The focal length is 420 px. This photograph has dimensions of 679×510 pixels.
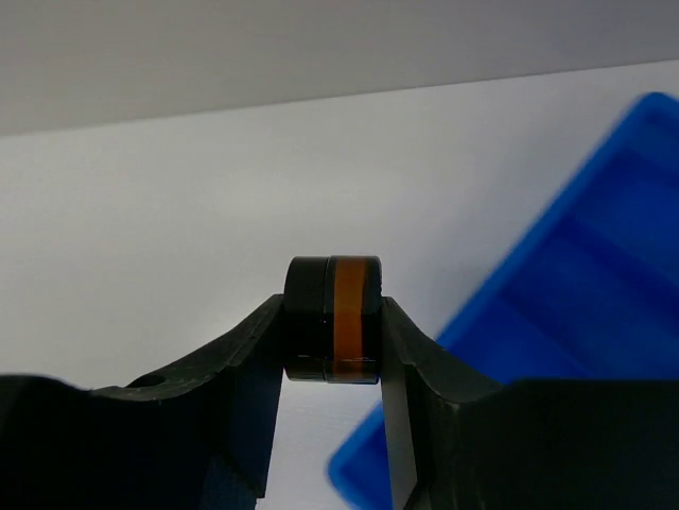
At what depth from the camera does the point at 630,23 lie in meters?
0.31

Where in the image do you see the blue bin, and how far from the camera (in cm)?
(594, 319), 32.6 cm

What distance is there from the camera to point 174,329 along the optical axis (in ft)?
1.37

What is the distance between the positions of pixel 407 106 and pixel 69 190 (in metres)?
0.40

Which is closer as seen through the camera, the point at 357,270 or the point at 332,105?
the point at 357,270

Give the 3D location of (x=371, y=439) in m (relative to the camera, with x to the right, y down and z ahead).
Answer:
(0.016, 0.133, 0.294)

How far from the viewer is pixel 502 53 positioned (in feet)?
1.15

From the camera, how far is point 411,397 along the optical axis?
69 millimetres

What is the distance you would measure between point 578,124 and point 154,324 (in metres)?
0.45

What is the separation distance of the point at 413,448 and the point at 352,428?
0.32 metres

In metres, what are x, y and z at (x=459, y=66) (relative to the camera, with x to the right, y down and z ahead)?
(0.099, -0.166, 0.370)

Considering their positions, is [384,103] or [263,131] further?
[263,131]

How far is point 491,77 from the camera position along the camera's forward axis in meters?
0.39

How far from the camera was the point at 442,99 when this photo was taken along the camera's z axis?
0.39 m

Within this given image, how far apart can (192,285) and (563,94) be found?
395mm

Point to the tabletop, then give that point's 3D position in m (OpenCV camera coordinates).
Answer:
(159, 213), at (-0.204, -0.042, 0.446)

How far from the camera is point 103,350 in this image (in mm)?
435

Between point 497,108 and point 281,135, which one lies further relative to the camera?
point 281,135

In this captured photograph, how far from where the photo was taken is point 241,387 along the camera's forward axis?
8.4 centimetres
